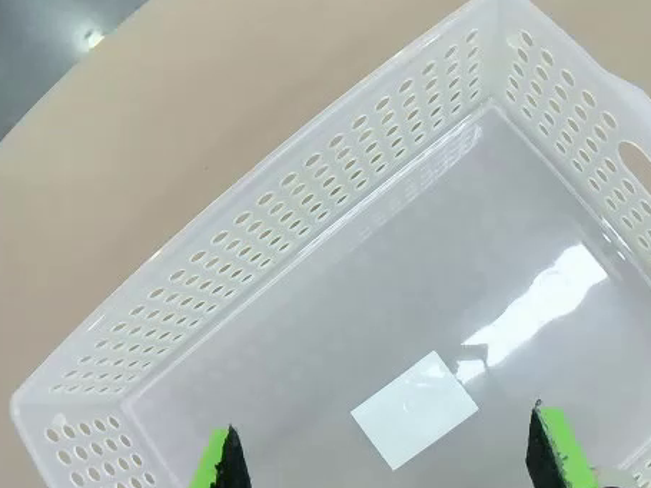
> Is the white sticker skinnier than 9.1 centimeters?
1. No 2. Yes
2.
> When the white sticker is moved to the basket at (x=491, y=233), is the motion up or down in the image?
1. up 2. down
1.
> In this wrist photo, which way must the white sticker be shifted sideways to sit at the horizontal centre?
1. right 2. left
2.
